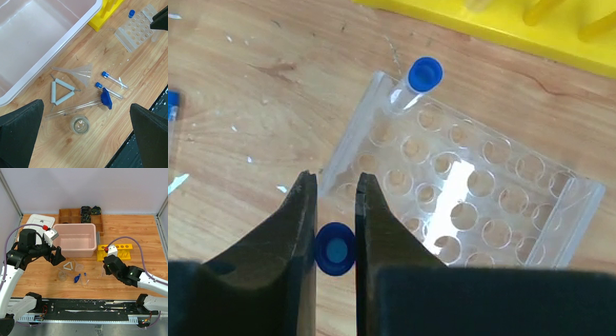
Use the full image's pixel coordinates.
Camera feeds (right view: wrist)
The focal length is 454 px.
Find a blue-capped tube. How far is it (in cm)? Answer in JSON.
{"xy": [335, 250], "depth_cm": 11.7}
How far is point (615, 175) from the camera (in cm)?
26.2
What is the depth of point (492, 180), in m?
0.263
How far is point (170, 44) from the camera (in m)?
0.277
